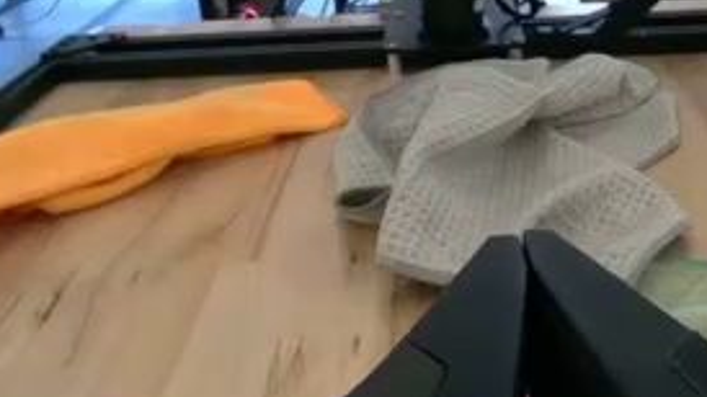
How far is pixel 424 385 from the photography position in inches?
2.63

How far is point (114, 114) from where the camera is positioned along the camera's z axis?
1.941ft

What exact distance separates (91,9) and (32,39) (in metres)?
0.461

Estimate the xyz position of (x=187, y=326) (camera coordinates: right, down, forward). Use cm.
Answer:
(-8.0, 6.1, 42.4)

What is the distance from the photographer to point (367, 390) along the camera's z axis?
67 millimetres

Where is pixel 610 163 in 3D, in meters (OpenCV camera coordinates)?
(0.160, -0.022, 0.509)

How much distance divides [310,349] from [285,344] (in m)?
0.013

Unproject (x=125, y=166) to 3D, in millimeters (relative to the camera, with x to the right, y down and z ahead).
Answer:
(-145, -22, 555)

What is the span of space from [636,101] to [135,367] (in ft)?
1.285

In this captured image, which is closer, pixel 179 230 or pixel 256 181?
pixel 179 230

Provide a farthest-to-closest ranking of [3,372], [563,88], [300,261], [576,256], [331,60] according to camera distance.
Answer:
[331,60] > [563,88] > [300,261] > [3,372] > [576,256]

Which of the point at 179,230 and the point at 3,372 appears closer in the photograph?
the point at 3,372

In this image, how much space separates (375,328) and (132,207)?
0.211 metres

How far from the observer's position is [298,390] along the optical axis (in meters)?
0.373

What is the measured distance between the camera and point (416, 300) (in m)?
0.423

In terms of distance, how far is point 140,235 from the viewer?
0.509m

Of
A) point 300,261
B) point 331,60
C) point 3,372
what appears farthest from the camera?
point 331,60

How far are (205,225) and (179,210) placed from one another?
0.098 feet

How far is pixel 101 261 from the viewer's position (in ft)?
1.603

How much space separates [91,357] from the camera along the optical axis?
41.1 cm

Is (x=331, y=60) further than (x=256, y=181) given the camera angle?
Yes

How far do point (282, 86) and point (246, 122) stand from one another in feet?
0.217

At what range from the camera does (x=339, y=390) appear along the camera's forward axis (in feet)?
1.215
